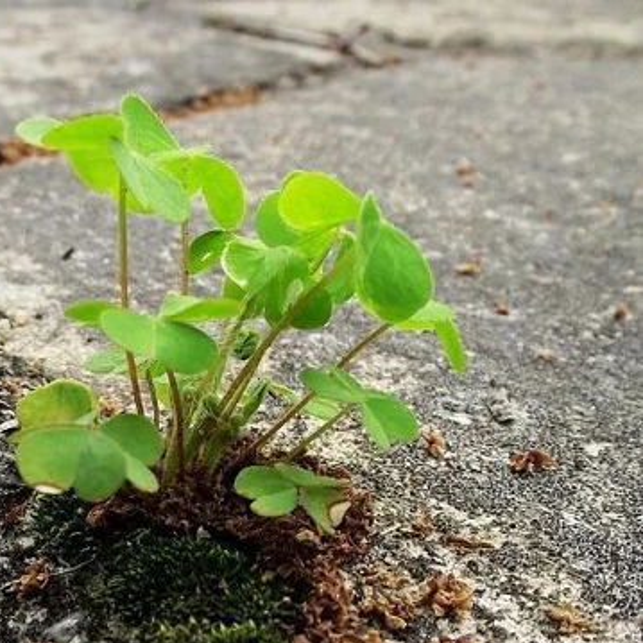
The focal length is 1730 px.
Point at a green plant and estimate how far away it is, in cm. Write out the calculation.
Pixel: (237, 321)
Edge pixels: (90, 500), (334, 178)
Size in pixels = √((334 − 90)² + (500 − 178)²) = 404 px
Actual size ≈ 5.8 cm
Distance from the camera = focal length × actual size ÷ size in pixels = 1730 × 5.8 ÷ 404 = 24.8 cm
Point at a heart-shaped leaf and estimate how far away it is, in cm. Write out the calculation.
Pixel: (160, 341)
Edge pixels: (101, 319), (214, 359)
Size in pixels = √((214 − 101)² + (359 − 319)²) = 120 px
Actual size ≈ 1.6 cm
Distance from the camera = focal length × actual size ÷ size in pixels = 1730 × 1.6 ÷ 120 = 23.1 cm
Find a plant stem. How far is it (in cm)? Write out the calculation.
Pixel: (124, 289)
Edge pixels: (119, 181), (138, 414)
Size in pixels = √((138 − 119)² + (414 − 181)²) = 234 px
Actual size ≈ 3.5 cm
Distance from the camera = focal length × actual size ÷ size in pixels = 1730 × 3.5 ÷ 234 = 25.9 cm
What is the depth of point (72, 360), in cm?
31.6
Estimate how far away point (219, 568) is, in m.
0.25
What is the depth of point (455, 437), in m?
0.30
